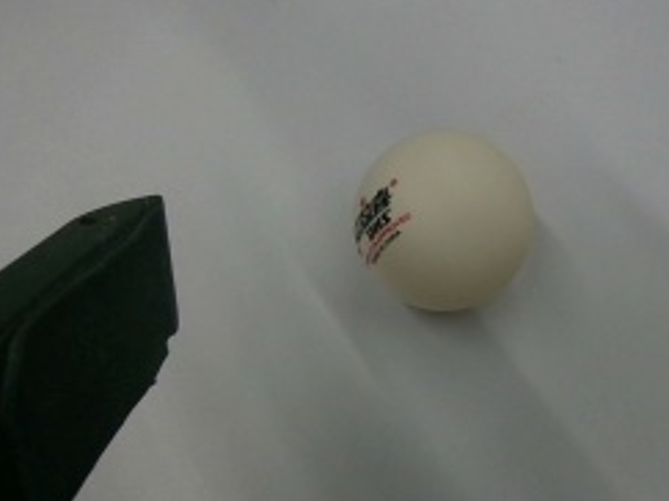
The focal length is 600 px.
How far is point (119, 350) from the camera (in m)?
0.07
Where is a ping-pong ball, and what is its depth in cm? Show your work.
Position in the image: (444, 196)
Endpoints: (356, 221), (532, 221)
Size in the image = 532 − 356 = 176 px
True size ≈ 3.7 cm
Depth = focal length × true size / size in the image = 600 × 3.7 / 176 = 12.6 cm
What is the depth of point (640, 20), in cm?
19.1
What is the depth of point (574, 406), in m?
0.14
